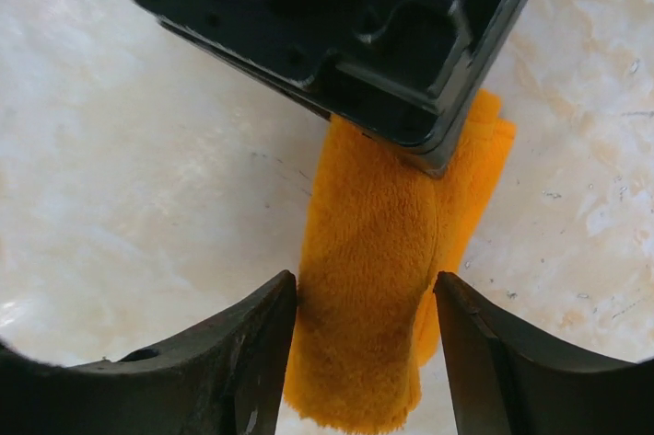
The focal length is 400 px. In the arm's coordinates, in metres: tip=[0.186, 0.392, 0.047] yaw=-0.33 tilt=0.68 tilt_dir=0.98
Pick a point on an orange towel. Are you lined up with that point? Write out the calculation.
Orange towel: pixel (394, 218)
Where the gripper would land, going straight down: (369, 278)
Error right in the picture: about 0.005 m
Error up in the picture: about 0.027 m
Picture right, in the arm's axes = (cos(yaw), sin(yaw)) = (cos(-0.33), sin(-0.33)) = (0.946, -0.324)
Picture up, in the arm's axes = (-sin(yaw), cos(yaw)) = (0.324, 0.946)
Move = error right * picture right + error up * picture up = 0.005 * (0.946, -0.324) + 0.027 * (0.324, 0.946) = (0.013, 0.024) m
New position = tip + move = (0.186, 0.392) + (0.013, 0.024) = (0.199, 0.416) m
Length of the move = sqrt(0.013^2 + 0.024^2) = 0.027 m
Lined up (within 0.02 m)? 0.027 >= 0.02, so no
